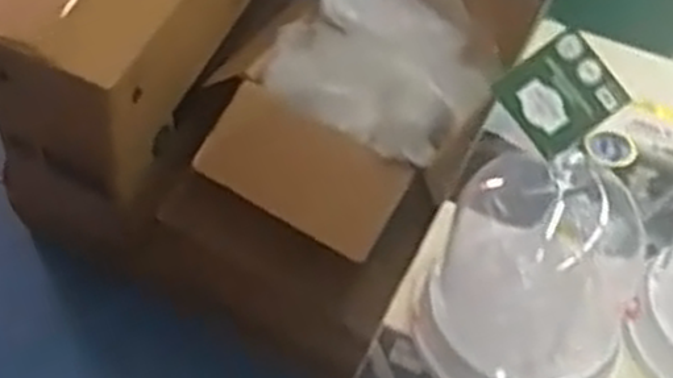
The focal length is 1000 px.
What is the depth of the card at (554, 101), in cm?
66.2
